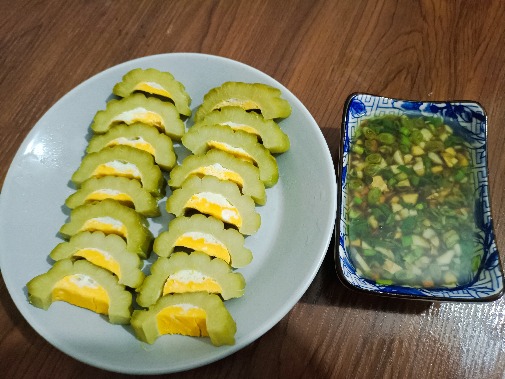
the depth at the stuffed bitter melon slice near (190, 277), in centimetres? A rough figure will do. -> 23 centimetres.
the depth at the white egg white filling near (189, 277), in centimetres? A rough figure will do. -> 23 centimetres.
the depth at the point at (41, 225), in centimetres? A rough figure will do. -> 26 centimetres.
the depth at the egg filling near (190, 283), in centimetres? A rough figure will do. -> 23 centimetres.
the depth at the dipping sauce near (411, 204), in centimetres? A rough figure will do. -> 26 centimetres.
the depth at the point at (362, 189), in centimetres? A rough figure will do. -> 26 centimetres.
